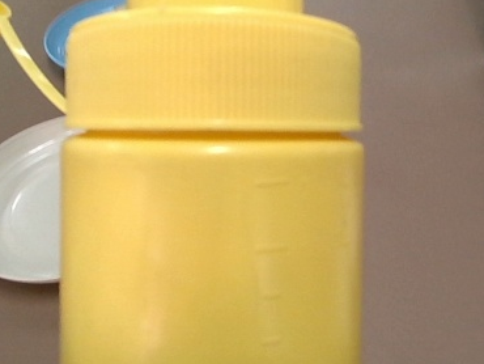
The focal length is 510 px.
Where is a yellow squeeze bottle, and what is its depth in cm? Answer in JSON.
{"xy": [212, 186], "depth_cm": 7.8}
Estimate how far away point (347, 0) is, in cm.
72.0
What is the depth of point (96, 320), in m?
0.085
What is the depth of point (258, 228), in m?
0.080
